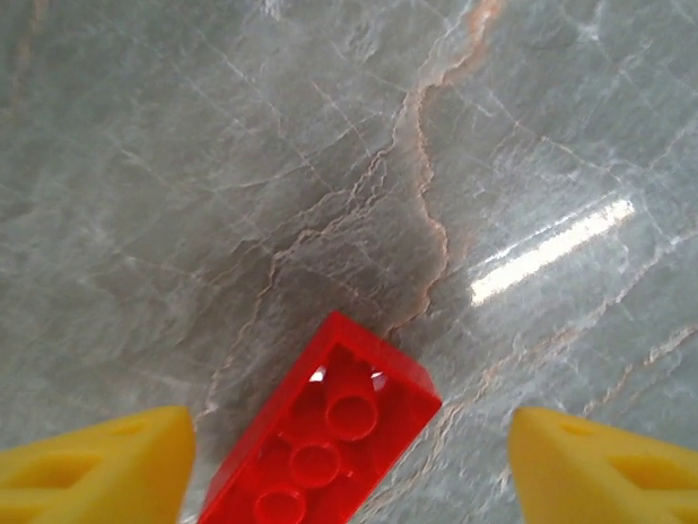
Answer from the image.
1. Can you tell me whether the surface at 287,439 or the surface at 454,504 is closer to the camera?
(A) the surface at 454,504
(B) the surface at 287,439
(B) the surface at 287,439
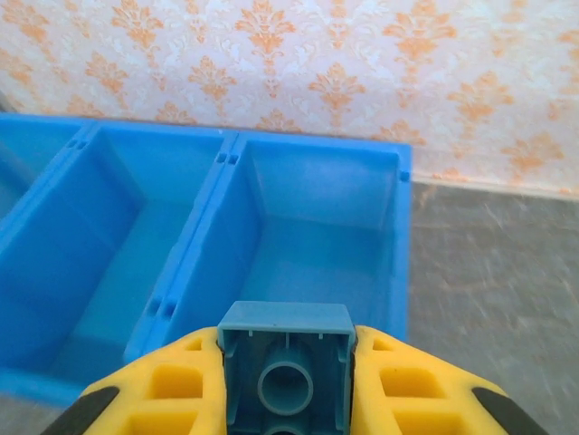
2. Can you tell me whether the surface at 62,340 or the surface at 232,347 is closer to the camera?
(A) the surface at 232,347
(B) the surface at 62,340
(A) the surface at 232,347
